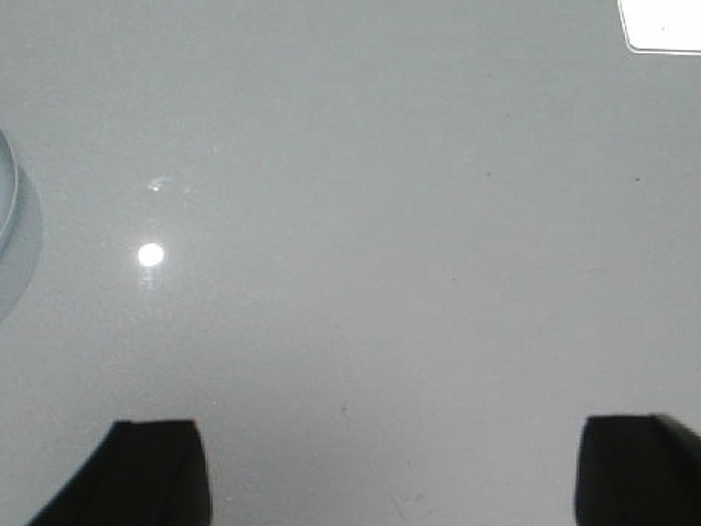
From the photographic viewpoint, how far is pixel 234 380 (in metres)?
0.42

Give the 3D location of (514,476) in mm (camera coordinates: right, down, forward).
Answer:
(88, 114, 397)

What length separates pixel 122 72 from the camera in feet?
1.73

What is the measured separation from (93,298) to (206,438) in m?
0.11

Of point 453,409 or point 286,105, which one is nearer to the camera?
point 453,409

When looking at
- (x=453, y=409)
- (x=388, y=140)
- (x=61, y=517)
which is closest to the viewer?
(x=61, y=517)

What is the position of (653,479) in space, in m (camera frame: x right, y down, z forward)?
(0.039, 0.028, 0.095)

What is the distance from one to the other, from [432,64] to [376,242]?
15.4cm

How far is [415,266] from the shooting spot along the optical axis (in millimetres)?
457

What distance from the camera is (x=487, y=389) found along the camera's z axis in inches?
16.51

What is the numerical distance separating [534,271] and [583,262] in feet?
0.10

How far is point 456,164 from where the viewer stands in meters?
0.49

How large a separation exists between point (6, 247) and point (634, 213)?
390 millimetres

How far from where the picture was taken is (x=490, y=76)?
533mm

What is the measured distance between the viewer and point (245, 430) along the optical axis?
406 mm

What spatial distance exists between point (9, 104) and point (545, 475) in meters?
0.41

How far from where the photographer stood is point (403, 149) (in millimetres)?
500

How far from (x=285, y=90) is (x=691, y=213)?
0.28m

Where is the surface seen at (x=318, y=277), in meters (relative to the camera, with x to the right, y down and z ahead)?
(-0.019, 0.009, 0.452)

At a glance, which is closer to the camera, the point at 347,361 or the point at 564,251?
the point at 347,361

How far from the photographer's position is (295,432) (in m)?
0.41

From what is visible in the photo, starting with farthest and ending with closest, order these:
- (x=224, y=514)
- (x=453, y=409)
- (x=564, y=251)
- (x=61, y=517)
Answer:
(x=564, y=251)
(x=453, y=409)
(x=224, y=514)
(x=61, y=517)

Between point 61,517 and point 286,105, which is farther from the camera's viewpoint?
point 286,105
